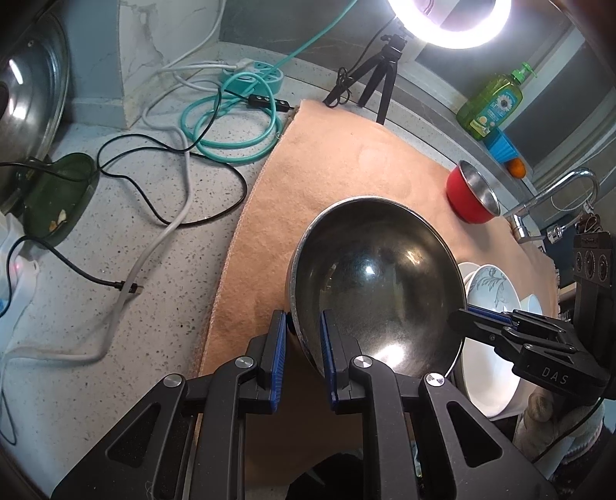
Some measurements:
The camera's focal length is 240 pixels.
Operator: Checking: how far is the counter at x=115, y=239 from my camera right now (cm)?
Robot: 18.1 centimetres
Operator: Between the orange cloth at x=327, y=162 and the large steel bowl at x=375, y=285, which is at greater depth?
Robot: the orange cloth
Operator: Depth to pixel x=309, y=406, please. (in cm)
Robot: 15.9 centimetres
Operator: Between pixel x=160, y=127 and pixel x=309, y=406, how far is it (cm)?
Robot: 36.8 centimetres
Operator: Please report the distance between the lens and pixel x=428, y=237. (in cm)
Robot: 17.5 centimetres
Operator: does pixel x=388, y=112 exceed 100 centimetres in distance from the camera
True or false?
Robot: false
